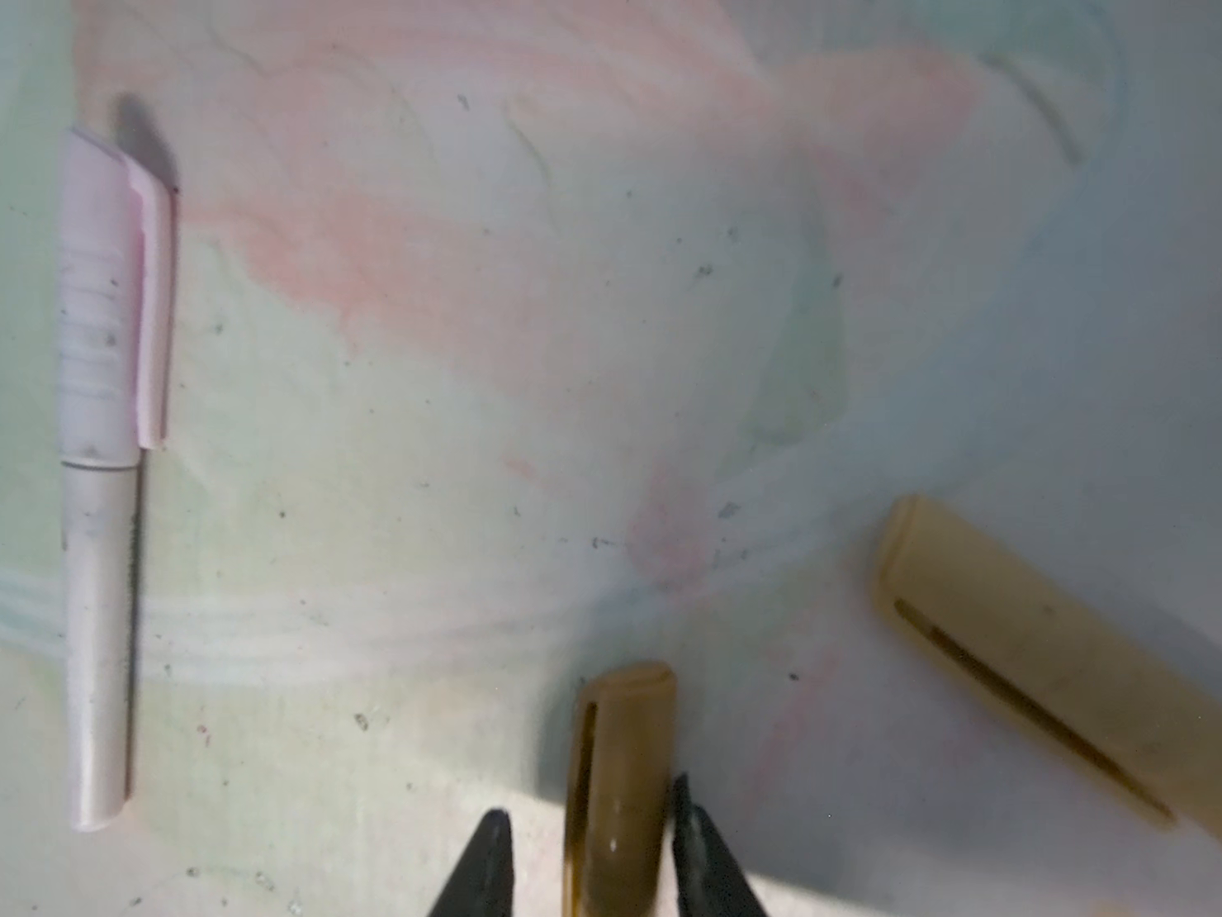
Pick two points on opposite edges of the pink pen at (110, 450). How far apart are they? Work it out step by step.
Physical size ≈ 13.5 cm
Opposite edges: (100, 827), (119, 150)
Size in the image = sqrt((119 - 100)^2 + (827 - 150)^2) = 677 px
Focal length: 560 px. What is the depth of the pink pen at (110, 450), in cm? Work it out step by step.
Distance from the camera = focal length * physical size / size in the image = 560 * 13.5 / 677 = 11.2 cm
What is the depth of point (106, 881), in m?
0.140
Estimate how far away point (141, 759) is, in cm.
13.2
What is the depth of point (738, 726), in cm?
9.4
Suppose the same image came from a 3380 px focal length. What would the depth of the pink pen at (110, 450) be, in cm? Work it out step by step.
Distance from the camera = focal length * physical size / size in the image = 3380 * 13.5 / 677 = 67.4 cm
